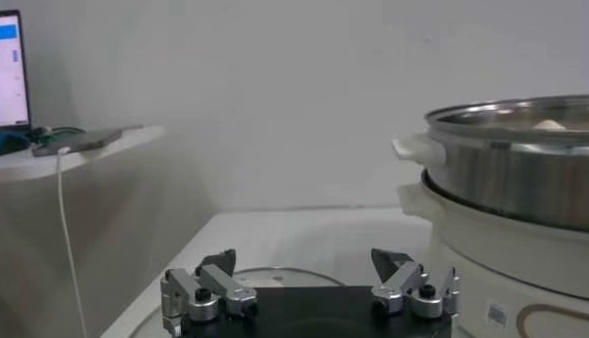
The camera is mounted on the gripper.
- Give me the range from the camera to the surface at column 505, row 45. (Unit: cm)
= 61.9
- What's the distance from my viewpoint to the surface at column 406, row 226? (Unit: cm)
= 62.0
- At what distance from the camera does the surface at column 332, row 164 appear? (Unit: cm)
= 71.6
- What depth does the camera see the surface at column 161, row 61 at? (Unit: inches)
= 27.7
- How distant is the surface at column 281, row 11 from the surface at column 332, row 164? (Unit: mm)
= 318
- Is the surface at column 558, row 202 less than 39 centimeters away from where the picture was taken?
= yes
